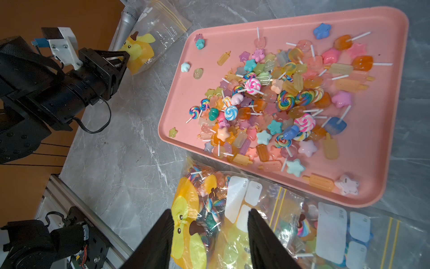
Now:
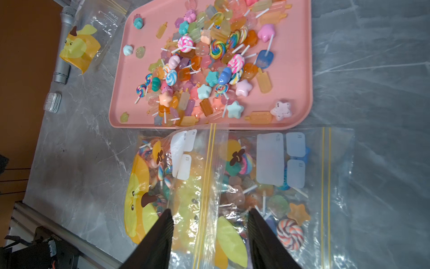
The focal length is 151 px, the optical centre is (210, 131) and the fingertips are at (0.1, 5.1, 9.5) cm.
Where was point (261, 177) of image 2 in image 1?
[321, 251]
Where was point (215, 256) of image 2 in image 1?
out of view
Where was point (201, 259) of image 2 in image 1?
out of view
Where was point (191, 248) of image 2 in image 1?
out of view
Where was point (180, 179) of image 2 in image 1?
[239, 228]
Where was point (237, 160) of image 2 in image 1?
[298, 225]
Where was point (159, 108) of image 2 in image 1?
[212, 138]
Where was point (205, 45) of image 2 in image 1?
[273, 93]
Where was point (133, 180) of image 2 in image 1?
[181, 203]
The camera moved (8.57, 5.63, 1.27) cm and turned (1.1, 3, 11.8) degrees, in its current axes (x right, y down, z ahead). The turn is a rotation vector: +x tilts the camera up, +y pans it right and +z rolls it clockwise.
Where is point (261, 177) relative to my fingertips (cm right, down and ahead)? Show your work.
In image 1: (321, 251)
Lens distortion: small
Corrected for the turn = (321, 251) rotated by (-1.1, -3, -11.8) degrees = (332, 227)
Shift in x = 332 - 261 = 71 px
Pixels from centre = 332 - 210 = 122 px
Depth = (focal length * move right - pixels from centre * move ahead) / shift = (151 * 8.57 - 122 * 1.27) / 71 = (1294.07 - 154.94) / 71 = 1139.13 / 71 = 16.0 cm
Right of the camera ≈ 5.5 cm
Down from the camera ≈ 4.6 cm
From the fingertips = (right, down, depth) - fingertips = (5.5, 4.6, 16.0) - (0.1, 5.1, 9.5) = (5.4, -0.5, 6.5) cm
Between the fingers? no
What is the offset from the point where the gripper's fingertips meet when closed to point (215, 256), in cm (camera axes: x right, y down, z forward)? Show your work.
In image 1: out of view, so can't triangulate
Depth ≈ 16.7 cm
Right of the camera ≈ 0.6 cm
Down from the camera ≈ 12.9 cm
From the fingertips = (right, down, depth) - fingertips = (0.6, 12.9, 16.7) - (0.1, 5.1, 9.5) = (0.5, 7.8, 7.2) cm
Between the fingers? no
